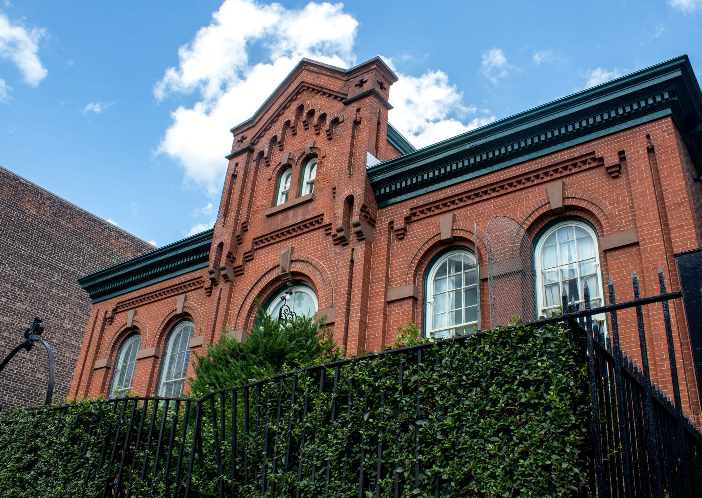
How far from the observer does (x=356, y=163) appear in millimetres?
13805

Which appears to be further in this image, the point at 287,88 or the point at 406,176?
the point at 287,88

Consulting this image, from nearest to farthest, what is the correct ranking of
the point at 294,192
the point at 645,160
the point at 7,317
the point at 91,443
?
the point at 91,443 < the point at 645,160 < the point at 294,192 < the point at 7,317

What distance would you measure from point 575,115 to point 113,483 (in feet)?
31.3

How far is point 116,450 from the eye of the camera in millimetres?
8086

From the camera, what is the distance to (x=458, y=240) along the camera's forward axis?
12.1 m

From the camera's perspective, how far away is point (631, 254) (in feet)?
31.6

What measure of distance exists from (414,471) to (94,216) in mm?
25095

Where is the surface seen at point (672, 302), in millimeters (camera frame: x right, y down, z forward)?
(4541, 756, 8531)

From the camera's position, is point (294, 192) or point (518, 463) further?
point (294, 192)

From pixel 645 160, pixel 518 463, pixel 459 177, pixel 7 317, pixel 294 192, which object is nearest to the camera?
pixel 518 463

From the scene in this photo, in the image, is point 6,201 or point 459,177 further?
point 6,201

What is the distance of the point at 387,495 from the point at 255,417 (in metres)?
2.04

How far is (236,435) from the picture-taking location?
22.9ft

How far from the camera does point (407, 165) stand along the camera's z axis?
1291cm

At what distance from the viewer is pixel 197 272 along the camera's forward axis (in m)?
16.5

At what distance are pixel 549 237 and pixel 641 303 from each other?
22.8 ft

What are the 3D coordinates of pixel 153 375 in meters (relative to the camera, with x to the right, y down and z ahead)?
(-5.27, 3.38, 16.17)

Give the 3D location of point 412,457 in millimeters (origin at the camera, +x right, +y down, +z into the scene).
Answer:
(547, 1859, 5387)

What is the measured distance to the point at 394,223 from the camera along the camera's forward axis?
12906 mm

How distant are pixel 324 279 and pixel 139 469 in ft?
19.8

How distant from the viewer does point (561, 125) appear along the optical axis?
11141 mm

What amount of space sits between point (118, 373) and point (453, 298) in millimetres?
11064
